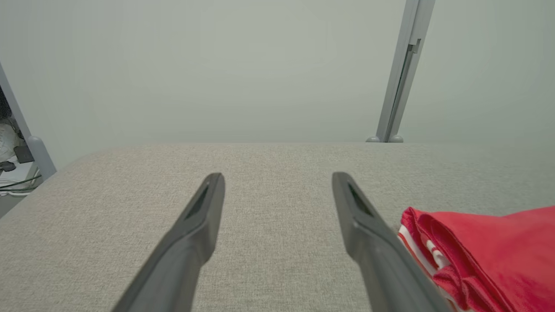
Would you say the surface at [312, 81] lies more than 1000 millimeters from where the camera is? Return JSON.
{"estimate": false}

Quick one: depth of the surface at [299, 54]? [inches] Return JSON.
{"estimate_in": 26.4}

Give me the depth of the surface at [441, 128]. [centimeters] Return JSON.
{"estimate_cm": 78.0}

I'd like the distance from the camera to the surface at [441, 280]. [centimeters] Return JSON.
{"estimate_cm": 20.0}

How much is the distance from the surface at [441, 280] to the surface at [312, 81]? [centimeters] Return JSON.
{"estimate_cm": 58.0}

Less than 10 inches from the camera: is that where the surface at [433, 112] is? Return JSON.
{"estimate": false}

